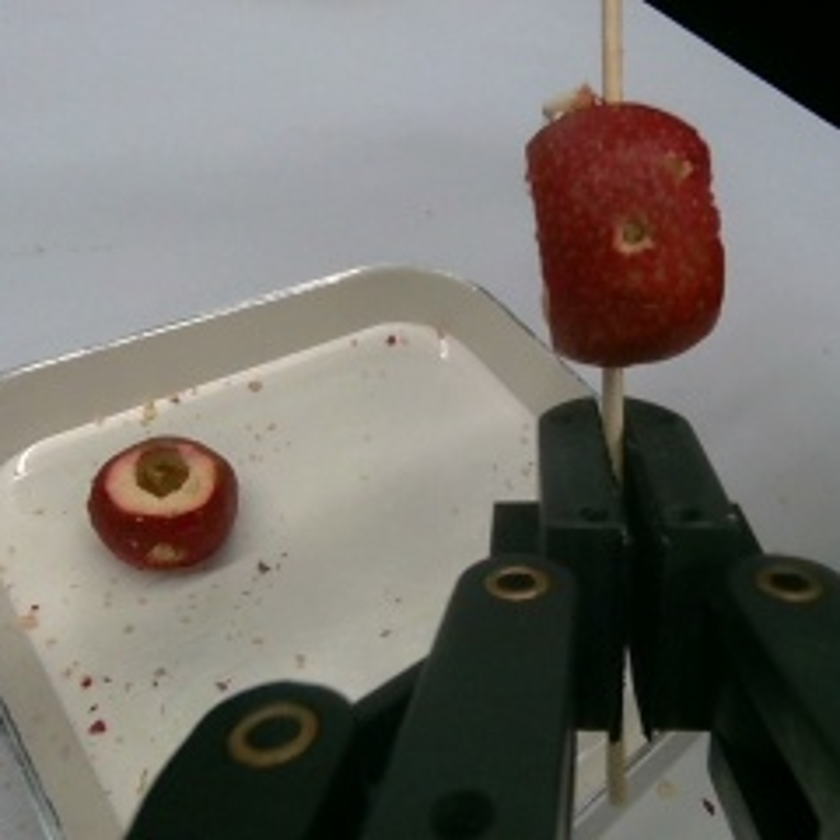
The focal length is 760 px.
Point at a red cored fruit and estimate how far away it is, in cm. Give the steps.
Pixel: (166, 488)
Endpoints: (162, 439), (162, 568)
Size in the image = 568 - 439 = 129 px
Real size: about 2.8 cm
Depth = focal length * real size / size in the image = 760 * 2.8 / 129 = 16.5 cm
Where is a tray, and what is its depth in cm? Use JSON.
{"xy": [365, 386], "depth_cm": 21.7}
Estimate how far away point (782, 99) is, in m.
0.473
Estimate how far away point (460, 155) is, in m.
0.326
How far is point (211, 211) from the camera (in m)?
0.258
